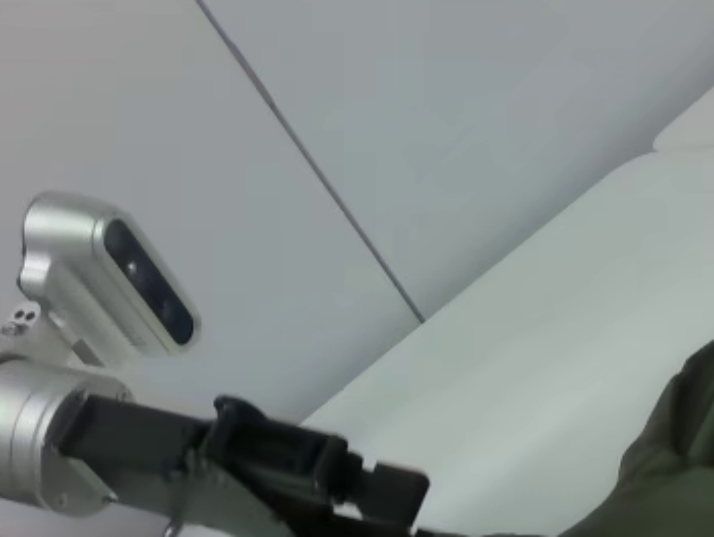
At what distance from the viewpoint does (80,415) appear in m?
0.46

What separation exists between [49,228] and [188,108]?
12.11 inches

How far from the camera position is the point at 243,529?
1.494 feet

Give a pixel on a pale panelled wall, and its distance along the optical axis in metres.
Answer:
(438, 82), 0.870 metres

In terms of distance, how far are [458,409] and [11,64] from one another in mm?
352

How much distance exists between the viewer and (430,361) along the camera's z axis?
77.4 cm

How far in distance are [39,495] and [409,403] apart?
1.042 feet

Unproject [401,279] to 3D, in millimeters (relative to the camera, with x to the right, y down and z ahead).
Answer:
(32, 8, 871)

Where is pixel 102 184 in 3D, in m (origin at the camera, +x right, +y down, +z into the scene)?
(-0.163, -0.054, 0.800)

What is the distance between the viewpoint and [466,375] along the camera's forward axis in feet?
2.35

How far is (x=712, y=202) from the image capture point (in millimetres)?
712

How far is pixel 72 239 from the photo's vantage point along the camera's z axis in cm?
51.8

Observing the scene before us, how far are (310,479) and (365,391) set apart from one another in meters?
0.38

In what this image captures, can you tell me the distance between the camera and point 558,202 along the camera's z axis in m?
0.90

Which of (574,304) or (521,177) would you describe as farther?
(521,177)

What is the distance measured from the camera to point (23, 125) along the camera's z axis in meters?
0.78

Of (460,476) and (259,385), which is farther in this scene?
(259,385)

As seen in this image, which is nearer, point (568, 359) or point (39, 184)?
point (568, 359)
